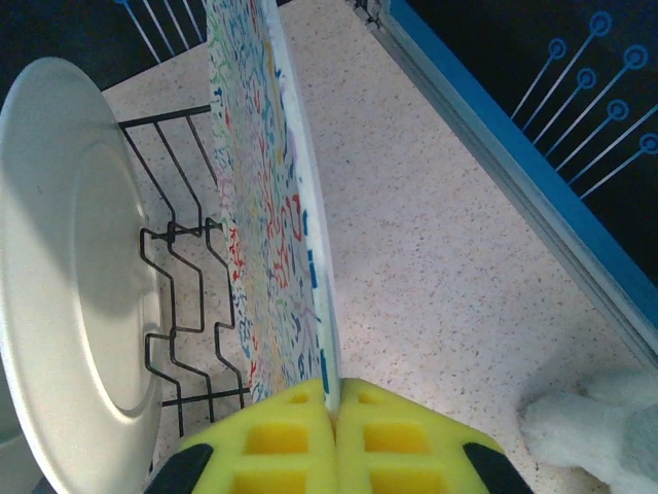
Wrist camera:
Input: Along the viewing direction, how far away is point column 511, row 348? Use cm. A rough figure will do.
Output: 35 cm.
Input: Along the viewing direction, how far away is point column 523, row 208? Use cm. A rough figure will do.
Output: 40 cm.
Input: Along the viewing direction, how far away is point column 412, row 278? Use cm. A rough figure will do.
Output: 37 cm.
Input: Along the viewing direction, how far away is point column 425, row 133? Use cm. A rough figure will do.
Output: 42 cm.
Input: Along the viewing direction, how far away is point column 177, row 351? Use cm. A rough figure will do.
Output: 36 cm.
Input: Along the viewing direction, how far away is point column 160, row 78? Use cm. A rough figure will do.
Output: 46 cm.
